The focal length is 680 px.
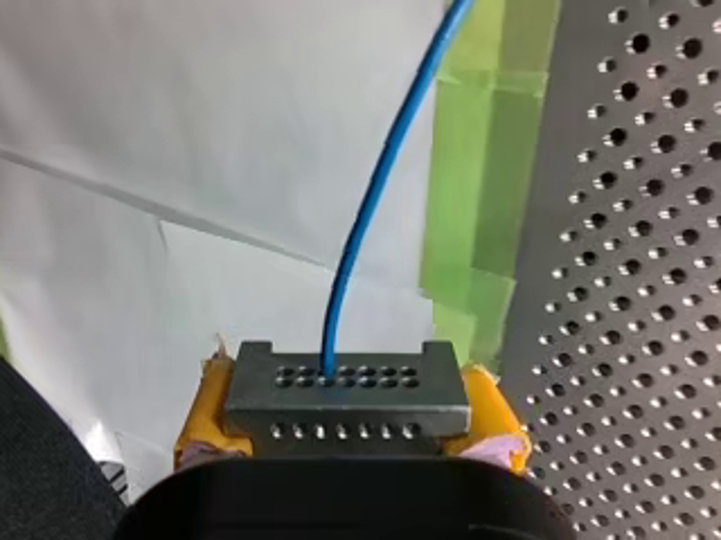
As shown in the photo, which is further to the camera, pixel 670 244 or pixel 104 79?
pixel 104 79

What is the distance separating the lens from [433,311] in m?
0.39

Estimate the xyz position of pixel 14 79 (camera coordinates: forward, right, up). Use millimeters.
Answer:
(455, -233, 128)

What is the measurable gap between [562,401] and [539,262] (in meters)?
0.08

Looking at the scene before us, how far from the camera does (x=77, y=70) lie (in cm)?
42.8

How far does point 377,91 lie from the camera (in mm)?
347

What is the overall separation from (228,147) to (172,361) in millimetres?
195

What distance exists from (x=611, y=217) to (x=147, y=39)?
275mm

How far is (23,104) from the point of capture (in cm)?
46.1

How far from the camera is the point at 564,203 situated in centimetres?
33.2

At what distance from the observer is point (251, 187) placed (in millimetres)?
408

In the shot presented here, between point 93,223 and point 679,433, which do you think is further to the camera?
point 93,223

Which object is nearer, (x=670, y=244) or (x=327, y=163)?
(x=670, y=244)

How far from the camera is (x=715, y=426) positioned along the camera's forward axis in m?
0.35

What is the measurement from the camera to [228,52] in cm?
37.6

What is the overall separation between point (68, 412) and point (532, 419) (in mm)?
436

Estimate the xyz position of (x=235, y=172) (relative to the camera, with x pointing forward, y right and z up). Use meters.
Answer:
(0.409, -0.076, 0.059)

